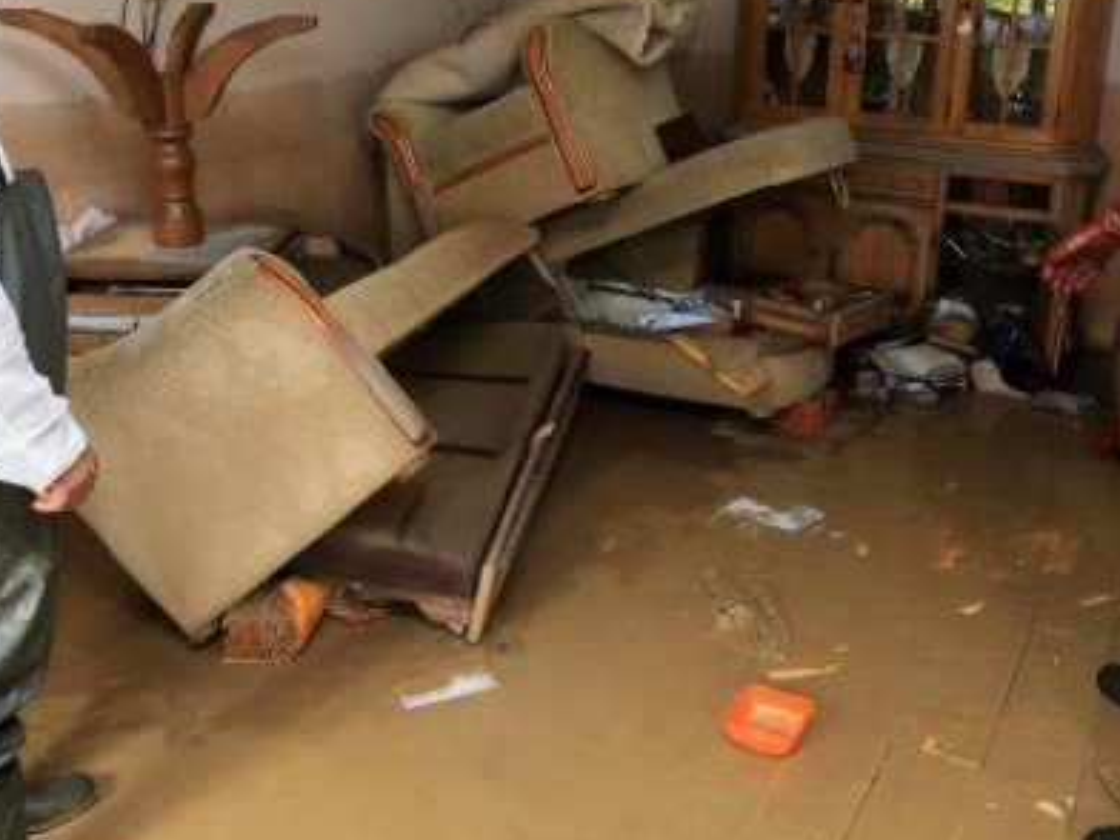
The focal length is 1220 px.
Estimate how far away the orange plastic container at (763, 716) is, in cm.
230.1
